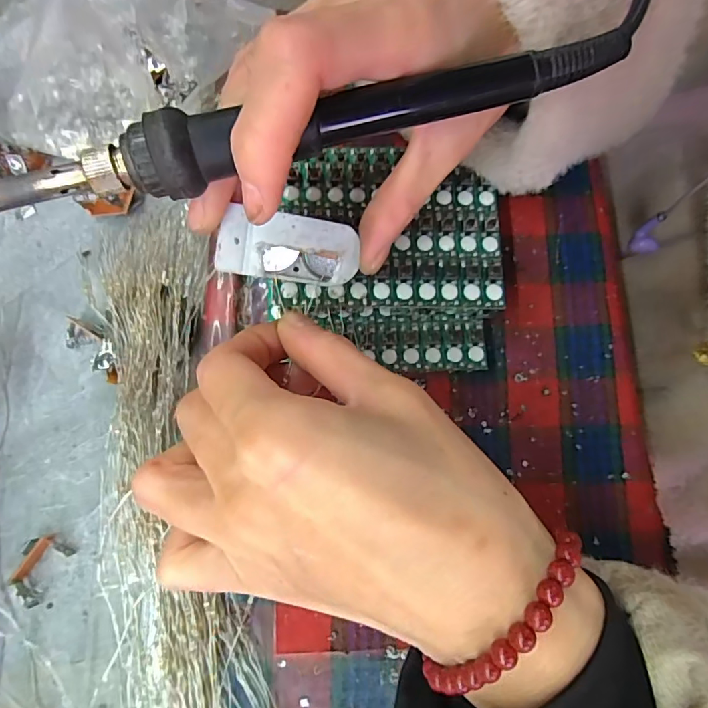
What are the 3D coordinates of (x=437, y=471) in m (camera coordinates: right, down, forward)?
(0.021, 0.030, 0.121)

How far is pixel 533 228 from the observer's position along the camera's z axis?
0.238 metres

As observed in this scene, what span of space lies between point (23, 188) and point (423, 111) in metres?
0.113

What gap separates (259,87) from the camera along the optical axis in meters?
0.115

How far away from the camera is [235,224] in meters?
0.163

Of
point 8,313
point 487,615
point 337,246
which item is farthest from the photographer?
point 8,313

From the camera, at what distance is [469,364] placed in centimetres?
20.9

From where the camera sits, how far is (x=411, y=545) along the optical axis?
11.4 centimetres

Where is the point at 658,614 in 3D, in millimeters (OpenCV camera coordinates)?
(76, 65, 120)

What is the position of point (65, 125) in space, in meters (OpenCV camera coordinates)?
(-0.146, -0.115, 0.243)

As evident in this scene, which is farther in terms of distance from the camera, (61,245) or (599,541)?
(61,245)

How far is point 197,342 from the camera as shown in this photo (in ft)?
0.727

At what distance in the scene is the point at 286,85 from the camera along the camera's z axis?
4.47 inches

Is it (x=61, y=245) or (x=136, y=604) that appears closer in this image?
(x=136, y=604)

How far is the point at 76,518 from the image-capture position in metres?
0.209

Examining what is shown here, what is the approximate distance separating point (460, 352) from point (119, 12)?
20.7 centimetres

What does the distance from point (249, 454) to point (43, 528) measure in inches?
5.94

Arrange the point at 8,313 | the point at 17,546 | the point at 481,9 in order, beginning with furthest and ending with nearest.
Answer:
the point at 8,313 > the point at 17,546 > the point at 481,9

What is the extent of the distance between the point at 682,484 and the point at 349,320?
0.251 m

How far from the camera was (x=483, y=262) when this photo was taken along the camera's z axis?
20.4 centimetres

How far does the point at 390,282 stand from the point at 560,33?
10.0cm

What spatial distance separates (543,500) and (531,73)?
166mm

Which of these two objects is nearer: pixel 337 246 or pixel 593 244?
pixel 337 246
